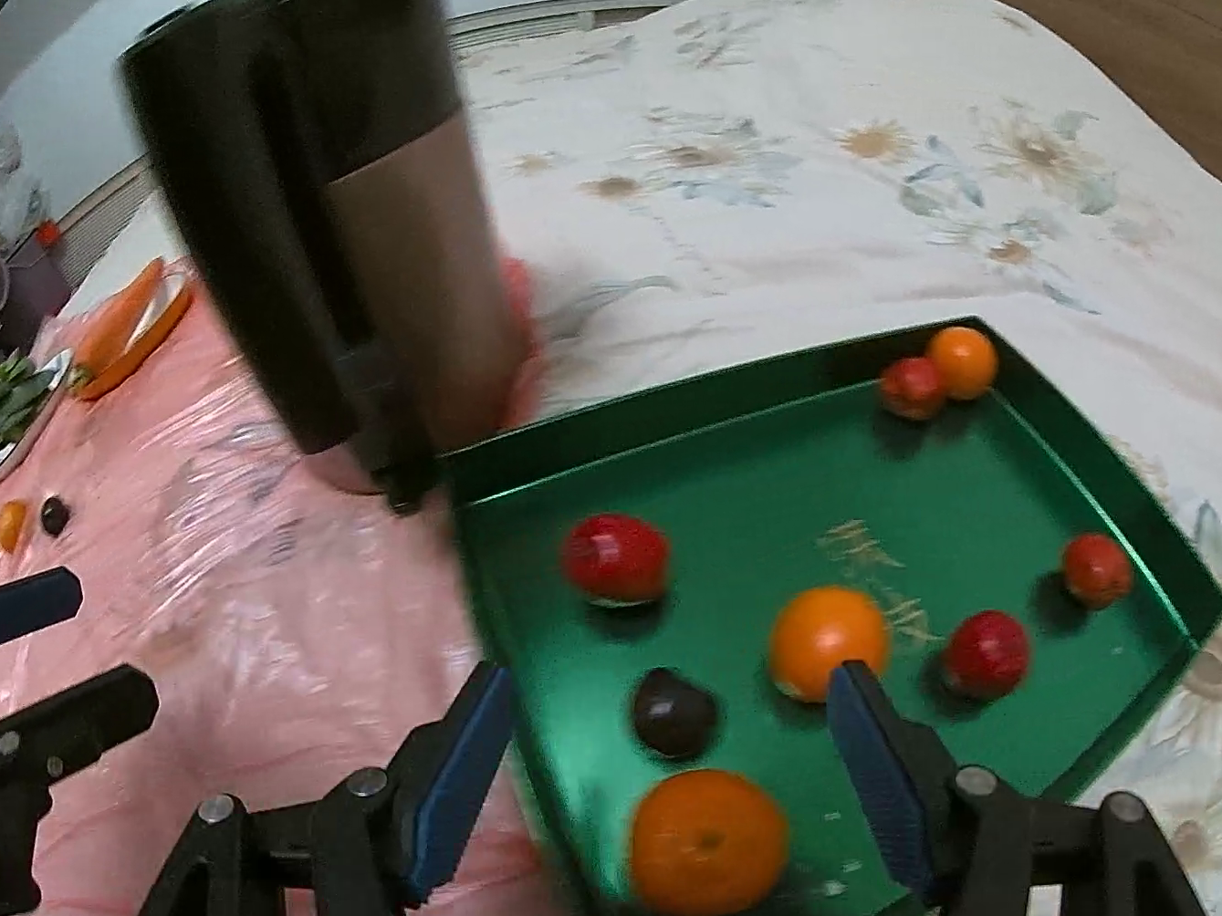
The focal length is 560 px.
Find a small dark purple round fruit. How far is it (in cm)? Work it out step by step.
Position in the image: (674, 717)
Edge pixels: (633, 693), (712, 739)
Apparent span = sqrt((712 - 633)^2 + (739 - 693)^2) = 91 px
Actual span: about 2.8 cm
Distance = focal length * actual span / apparent span = 560 * 2.8 / 91 = 17.2 cm
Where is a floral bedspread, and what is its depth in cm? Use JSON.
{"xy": [770, 166], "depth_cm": 43.0}
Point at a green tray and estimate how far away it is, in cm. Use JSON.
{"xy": [776, 479], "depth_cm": 24.0}
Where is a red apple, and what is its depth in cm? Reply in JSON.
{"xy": [988, 651], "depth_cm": 16.3}
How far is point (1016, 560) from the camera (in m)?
0.216
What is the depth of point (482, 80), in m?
0.695
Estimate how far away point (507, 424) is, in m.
0.262
